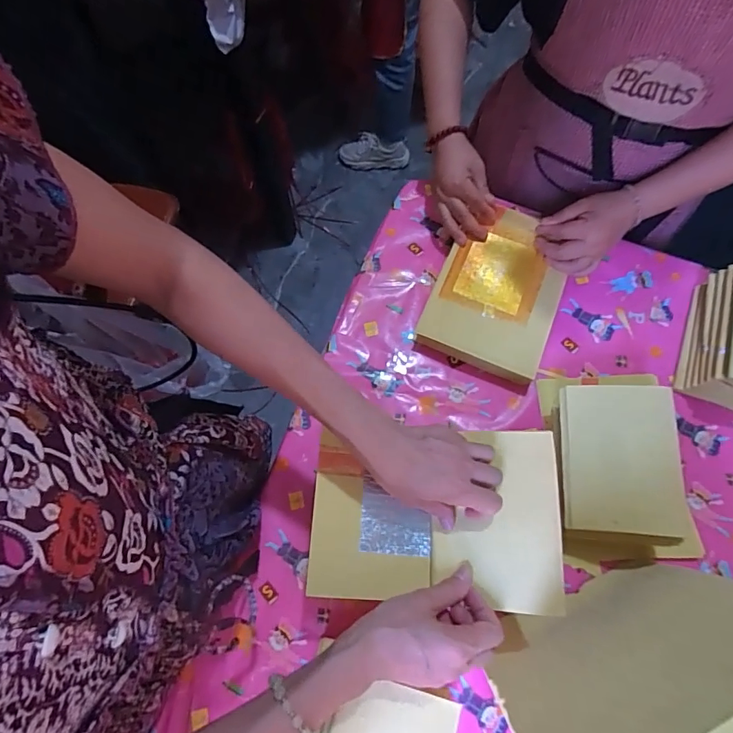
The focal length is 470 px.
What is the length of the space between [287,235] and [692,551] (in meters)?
1.373

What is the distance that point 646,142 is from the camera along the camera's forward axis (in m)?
0.594

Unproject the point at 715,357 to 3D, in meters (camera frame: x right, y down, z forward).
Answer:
(0.444, -0.012, 0.598)

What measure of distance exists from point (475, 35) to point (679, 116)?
4.654 feet

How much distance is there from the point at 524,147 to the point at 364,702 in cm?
71.4

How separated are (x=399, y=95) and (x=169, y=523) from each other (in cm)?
167.5

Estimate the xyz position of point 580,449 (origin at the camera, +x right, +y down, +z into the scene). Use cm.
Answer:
(24.5, 9.5, 53.9)

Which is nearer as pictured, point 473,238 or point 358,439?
point 358,439

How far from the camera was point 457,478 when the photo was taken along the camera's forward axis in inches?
16.14

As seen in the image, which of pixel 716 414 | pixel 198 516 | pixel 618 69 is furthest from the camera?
pixel 716 414

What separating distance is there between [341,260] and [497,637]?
131.7 cm

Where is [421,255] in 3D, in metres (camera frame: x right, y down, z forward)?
(0.081, -0.162, 0.690)

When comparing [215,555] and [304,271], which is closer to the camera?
[215,555]

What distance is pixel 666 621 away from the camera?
0.404 m

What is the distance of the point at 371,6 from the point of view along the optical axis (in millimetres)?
1515

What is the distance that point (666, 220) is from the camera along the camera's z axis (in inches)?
27.97

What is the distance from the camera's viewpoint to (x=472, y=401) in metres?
0.629

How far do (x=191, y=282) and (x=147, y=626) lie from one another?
0.229m

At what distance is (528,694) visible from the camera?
1.309ft

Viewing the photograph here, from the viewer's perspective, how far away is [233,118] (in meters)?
1.224

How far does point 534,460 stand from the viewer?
1.478ft

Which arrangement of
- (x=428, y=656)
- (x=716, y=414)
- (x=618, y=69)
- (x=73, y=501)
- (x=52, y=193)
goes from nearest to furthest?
(x=73, y=501), (x=52, y=193), (x=428, y=656), (x=618, y=69), (x=716, y=414)
